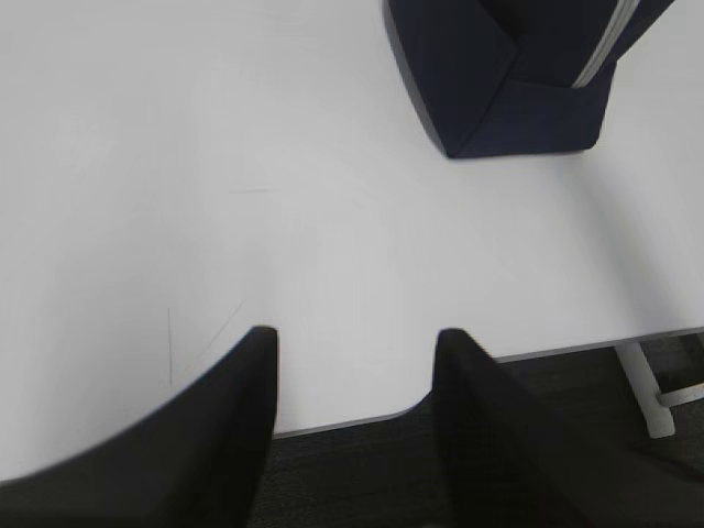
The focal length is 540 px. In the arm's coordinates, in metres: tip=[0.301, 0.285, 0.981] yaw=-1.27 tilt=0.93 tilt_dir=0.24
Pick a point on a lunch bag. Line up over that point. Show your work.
Lunch bag: at (495, 77)
Spot straight below the gripper: (324, 511)
Gap right in the image ≈ 0.107 m
Gap up in the image ≈ 0.268 m
Image right, in the arm's axes = (cos(yaw), sin(yaw)) = (cos(-1.27), sin(-1.27)) = (0.296, -0.955)
Image up, in the arm's axes = (-sin(yaw), cos(yaw)) = (0.955, 0.296)
Move = gap right · image right + gap up · image up = 0.107 · (0.296, -0.955) + 0.268 · (0.955, 0.296) = (0.288, -0.023) m
New position = tip + move = (0.301, 0.285) + (0.288, -0.023) = (0.589, 0.262) m
Length of the move = √(0.288² + (-0.023)²) = 0.289 m
Lined up to begin with (within 0.02 m)? 0.289 ≥ 0.02, so no
